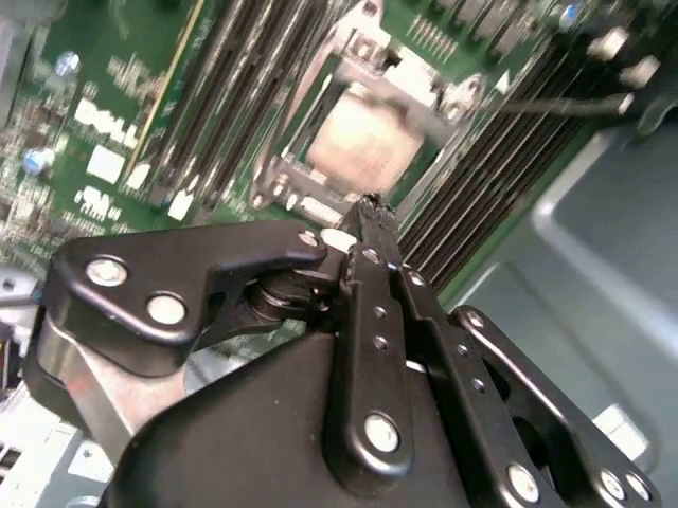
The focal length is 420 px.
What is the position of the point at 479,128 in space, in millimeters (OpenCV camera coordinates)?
(65, -56, 191)

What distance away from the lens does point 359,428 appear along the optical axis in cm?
6.2

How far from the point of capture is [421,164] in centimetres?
19.6

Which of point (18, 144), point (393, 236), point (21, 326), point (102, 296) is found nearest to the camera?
point (102, 296)

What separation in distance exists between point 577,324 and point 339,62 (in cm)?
14.0

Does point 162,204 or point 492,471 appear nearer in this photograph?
point 492,471

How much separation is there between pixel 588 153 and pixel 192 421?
21.1 centimetres

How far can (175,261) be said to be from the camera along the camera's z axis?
0.081m

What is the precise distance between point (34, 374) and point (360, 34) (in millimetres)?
156

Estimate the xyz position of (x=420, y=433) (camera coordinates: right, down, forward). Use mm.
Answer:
(15, 33, 75)

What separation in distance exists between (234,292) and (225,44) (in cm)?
11.7

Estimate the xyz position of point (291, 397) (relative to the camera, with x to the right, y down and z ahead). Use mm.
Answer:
(-8, 24, 70)

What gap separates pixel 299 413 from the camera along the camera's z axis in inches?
2.68

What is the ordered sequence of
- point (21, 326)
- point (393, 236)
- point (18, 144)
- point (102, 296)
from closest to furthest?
1. point (102, 296)
2. point (393, 236)
3. point (18, 144)
4. point (21, 326)

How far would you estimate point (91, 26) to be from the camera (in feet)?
0.532

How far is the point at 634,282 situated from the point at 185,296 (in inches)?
6.11

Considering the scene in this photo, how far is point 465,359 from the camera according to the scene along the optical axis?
0.300 ft

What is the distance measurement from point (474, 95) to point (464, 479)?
0.160 m

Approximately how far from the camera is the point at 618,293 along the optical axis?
0.502 ft

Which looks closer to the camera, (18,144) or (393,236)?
(393,236)

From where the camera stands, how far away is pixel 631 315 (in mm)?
144

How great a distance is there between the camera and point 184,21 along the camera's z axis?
0.535 ft

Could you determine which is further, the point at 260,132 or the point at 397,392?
the point at 260,132
